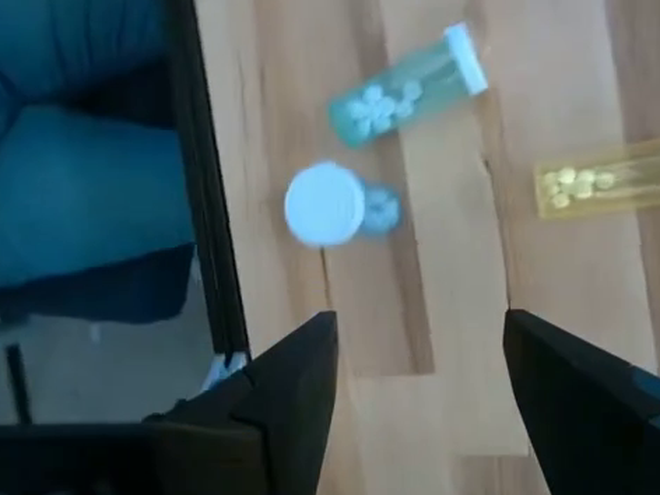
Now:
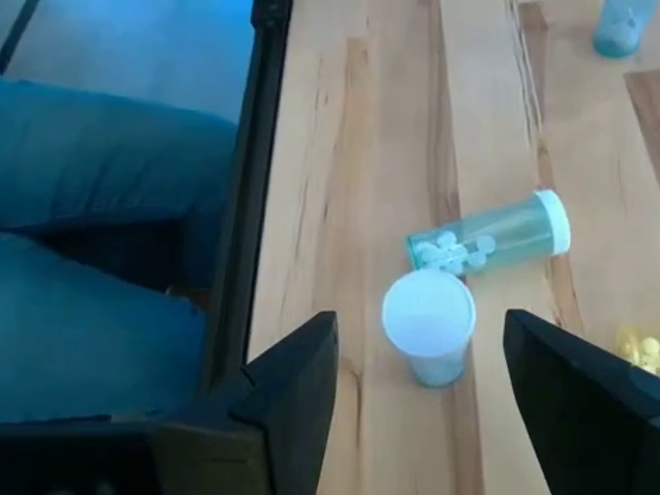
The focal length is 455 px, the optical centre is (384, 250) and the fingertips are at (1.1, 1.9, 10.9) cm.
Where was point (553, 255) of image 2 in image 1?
[473, 94]
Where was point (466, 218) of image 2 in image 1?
[392, 65]
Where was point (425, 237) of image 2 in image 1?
[350, 97]
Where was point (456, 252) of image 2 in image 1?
[383, 105]
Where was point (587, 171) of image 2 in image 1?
out of view
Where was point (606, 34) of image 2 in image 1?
out of view
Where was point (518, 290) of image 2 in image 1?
[448, 131]
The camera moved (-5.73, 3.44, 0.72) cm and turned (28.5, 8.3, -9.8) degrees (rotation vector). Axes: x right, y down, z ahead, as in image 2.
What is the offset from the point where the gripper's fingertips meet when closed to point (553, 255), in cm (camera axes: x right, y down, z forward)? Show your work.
Match in image 1: (473, 94)
Lens distortion: small
Without the rotation = (473, 94) rotated by (-28.5, -8.3, 9.8) degrees = (408, 338)
Parallax in x = 408 - 553 = -145 px
Pixels from centre = 408 - 384 = 24 px
Depth = (focal length * move right - pixels from centre * move ahead) / parallax = (455 * (-5.73) - 24 * 0.72) / (-145) = (-2607.15 - 17.28) / (-145) = -2624.43 / (-145) = 18.1 cm
Right of the camera = (x - centre x) * depth / focal length = (553 - 384) * 18.1 / 455 = 6.7 cm
Down from the camera = (y - centre y) * depth / focal length = (255 - 250) * 18.1 / 455 = 0.2 cm
From the fingertips = (right, down, depth) - fingertips = (6.7, 0.2, 18.1) - (1.1, 1.9, 10.9) = (5.6, -1.7, 7.2) cm
Would closing now pinch that exact spot? no
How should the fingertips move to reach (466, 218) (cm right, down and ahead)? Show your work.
Match in image 1: (392, 65)
Lens distortion: small
Without the rotation = (392, 65) rotated by (-28.5, -8.3, 9.8) degrees = (337, 298)
Parallax in x = 337 - 466 = -129 px
Pixels from centre = 337 - 384 = -47 px
Depth = (focal length * move right - pixels from centre * move ahead) / parallax = (455 * (-5.73) - (-47) * 0.72) / (-129) = (-2607.15 - (-33.84)) / (-129) = -2573.31 / (-129) = 19.9 cm
Right of the camera = (x - centre x) * depth / focal length = (466 - 384) * 19.9 / 455 = 3.6 cm
Down from the camera = (y - centre y) * depth / focal length = (218 - 250) * 19.9 / 455 = -1.4 cm
From the fingertips = (right, down, depth) - fingertips = (3.6, -1.4, 19.9) - (1.1, 1.9, 10.9) = (2.5, -3.3, 9.0) cm
Would closing now pinch that exact spot? no
